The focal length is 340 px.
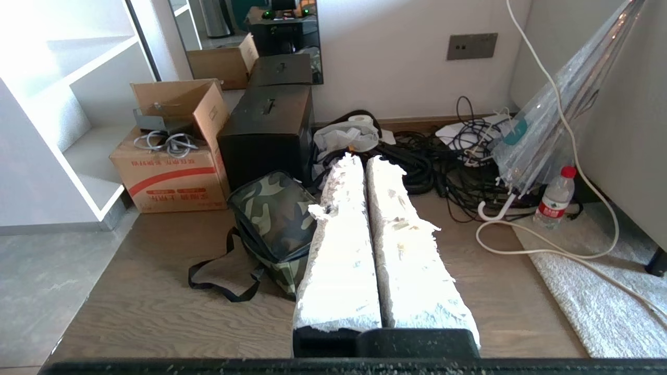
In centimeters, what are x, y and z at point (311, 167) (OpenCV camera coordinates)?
(-8.5, -7.7, 118.5)

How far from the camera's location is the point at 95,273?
0.95 meters

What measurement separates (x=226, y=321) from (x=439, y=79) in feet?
3.72

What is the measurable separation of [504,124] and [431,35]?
0.44 m

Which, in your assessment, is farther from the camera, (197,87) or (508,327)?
(197,87)

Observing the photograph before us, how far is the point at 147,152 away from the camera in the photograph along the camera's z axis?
99.3cm

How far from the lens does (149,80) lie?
1.27 meters

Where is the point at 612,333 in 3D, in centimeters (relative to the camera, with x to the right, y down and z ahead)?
(61.7, 32.1, 74.7)

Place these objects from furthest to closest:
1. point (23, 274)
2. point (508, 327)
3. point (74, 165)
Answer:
point (74, 165) > point (23, 274) > point (508, 327)

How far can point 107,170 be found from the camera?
1.14 m

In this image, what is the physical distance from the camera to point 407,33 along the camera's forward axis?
121.3 cm

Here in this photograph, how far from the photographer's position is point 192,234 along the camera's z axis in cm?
105.7

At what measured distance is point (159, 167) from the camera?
1.02m

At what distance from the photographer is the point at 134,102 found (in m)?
1.33

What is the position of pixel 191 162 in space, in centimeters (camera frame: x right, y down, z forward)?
(-43.0, -8.0, 100.3)

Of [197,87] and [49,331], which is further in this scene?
[197,87]

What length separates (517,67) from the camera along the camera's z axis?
50.60 inches

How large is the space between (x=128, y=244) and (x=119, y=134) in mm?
529

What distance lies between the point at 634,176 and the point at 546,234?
25.3cm

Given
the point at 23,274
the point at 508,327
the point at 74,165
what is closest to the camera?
the point at 508,327

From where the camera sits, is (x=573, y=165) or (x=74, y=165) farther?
(x=74, y=165)

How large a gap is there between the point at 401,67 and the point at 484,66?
32.1cm

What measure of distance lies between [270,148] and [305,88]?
0.35m
